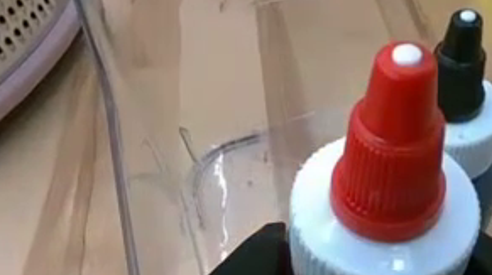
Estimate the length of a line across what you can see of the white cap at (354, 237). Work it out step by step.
Physical size ≈ 2.5 cm
Opposite edges: (289, 228), (468, 254)
Size in the image = √((468 − 289)² + (254 − 228)²) = 181 px
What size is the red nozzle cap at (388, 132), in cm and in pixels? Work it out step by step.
Physical size ≈ 2.5 cm
Opposite edges: (388, 46), (388, 240)
Size in the image = 240 − 46 = 194 px
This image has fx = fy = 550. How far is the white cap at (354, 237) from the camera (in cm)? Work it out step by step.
Depth = focal length × physical size / size in the image = 550 × 2.5 / 181 = 7.6 cm
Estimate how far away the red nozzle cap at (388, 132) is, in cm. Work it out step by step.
Depth = focal length × physical size / size in the image = 550 × 2.5 / 194 = 7.1 cm
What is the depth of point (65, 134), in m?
0.261
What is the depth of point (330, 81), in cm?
28.0
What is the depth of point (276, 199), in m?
0.234
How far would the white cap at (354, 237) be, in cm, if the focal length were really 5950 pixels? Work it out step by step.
Depth = focal length × physical size / size in the image = 5950 × 2.5 / 181 = 82.2 cm
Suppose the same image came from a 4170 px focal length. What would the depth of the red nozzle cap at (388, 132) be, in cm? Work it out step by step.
Depth = focal length × physical size / size in the image = 4170 × 2.5 / 194 = 53.7 cm
